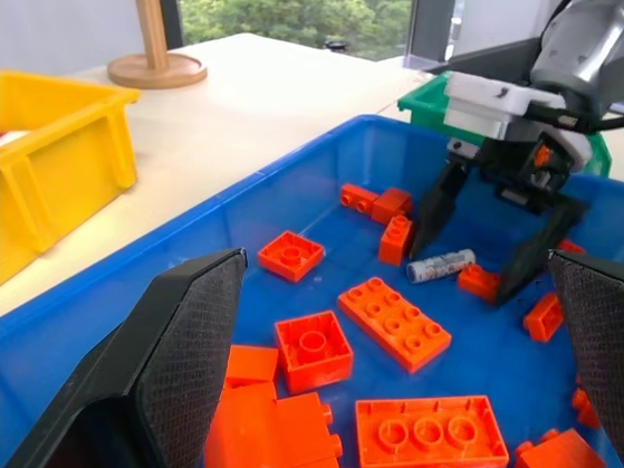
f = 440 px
Operator: What's the minimum gripper opening that fits around the orange brick @ [395, 323]? Roughly is fine.
Robot: 1 in.
Operator: Which sits further from the lens, the orange brick @ [395, 323] or the battery @ [435, 267]?
a) the orange brick b) the battery
Robot: b
